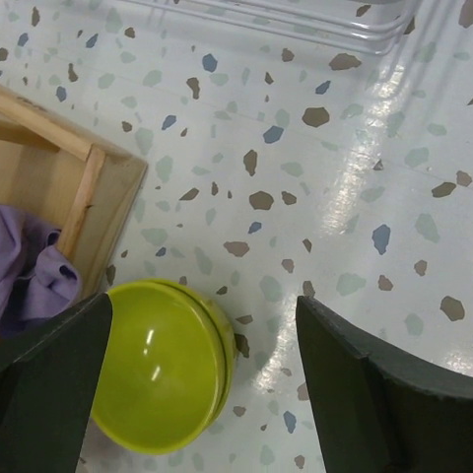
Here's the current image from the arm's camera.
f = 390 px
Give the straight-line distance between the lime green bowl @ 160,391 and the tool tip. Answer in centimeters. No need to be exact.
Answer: 17cm
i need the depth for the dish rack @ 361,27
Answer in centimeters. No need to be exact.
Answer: 26cm
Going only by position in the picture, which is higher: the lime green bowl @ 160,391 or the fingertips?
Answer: the fingertips
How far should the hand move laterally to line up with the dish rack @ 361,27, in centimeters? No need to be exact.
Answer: right 10cm
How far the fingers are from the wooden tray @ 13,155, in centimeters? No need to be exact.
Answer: 33cm
